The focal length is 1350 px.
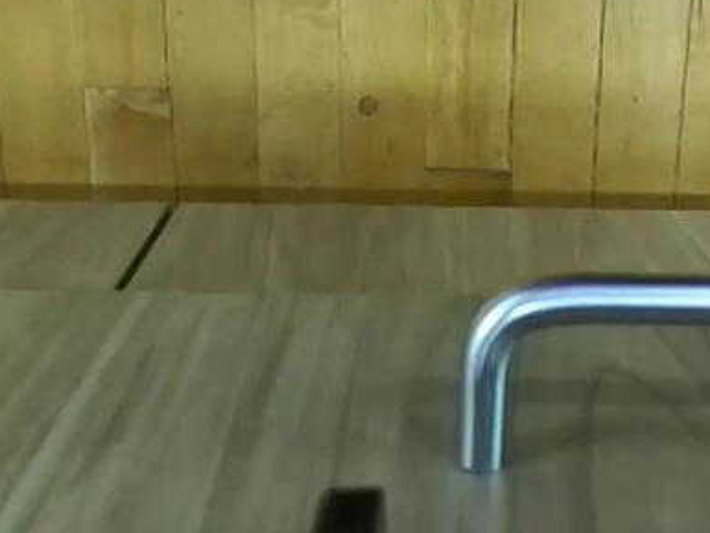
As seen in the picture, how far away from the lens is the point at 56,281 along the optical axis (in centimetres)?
72.1

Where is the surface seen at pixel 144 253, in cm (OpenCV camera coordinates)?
(-11.7, -0.6, 77.7)

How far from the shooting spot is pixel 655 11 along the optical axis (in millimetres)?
896

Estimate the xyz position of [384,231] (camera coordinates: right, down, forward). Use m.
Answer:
(0.019, -0.020, 0.809)

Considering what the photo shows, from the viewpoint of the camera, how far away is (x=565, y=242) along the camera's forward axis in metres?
0.790

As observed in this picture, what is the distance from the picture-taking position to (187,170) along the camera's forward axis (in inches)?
37.23

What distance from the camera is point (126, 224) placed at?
2.705 ft

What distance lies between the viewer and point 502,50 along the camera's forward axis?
91.0 centimetres

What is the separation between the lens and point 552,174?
93.1cm

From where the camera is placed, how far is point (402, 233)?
809mm

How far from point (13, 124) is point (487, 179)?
12.62 inches

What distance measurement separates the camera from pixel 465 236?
80.3 centimetres

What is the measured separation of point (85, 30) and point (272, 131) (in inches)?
5.33

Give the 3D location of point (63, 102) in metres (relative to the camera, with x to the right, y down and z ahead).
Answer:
(-0.192, -0.107, 0.938)
